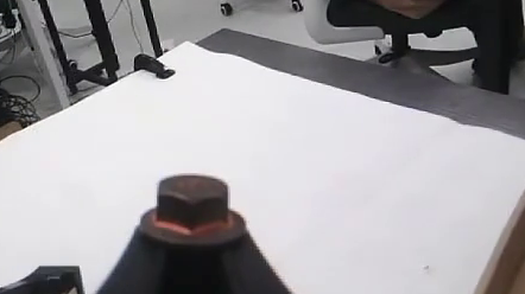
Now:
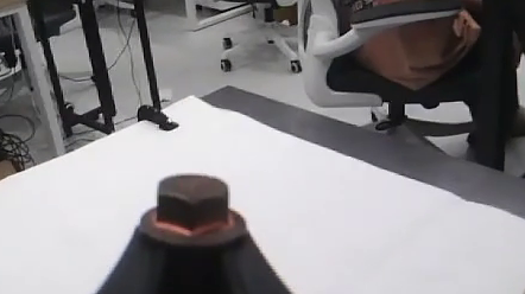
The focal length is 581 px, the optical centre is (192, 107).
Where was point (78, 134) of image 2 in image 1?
[84, 91]
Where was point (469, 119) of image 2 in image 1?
[474, 44]
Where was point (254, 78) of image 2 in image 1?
[256, 21]
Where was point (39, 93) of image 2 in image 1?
[40, 51]
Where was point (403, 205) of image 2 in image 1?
[398, 134]
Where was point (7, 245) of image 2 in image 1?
[13, 201]
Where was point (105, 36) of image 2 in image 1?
out of view
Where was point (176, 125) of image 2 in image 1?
[172, 72]
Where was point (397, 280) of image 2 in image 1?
[392, 206]
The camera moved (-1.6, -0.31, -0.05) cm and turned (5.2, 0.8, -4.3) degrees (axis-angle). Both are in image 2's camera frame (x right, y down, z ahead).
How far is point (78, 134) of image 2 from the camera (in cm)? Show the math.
Same point in image 1: (84, 91)
Lens distortion: small
Without the rotation = (84, 91) rotated by (-5.2, -0.8, 4.3) degrees = (75, 135)
Shift in x = 75 - 78 = -3 px, too small to triangulate
Estimated depth ~ 255.5 cm
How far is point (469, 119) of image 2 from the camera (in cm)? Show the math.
Same point in image 1: (474, 44)
Lens distortion: small
Without the rotation = (474, 44) rotated by (-5.2, -0.8, 4.3) degrees = (465, 118)
Shift in x = 465 - 469 = -4 px, too small to triangulate
Estimated depth ~ 203.2 cm
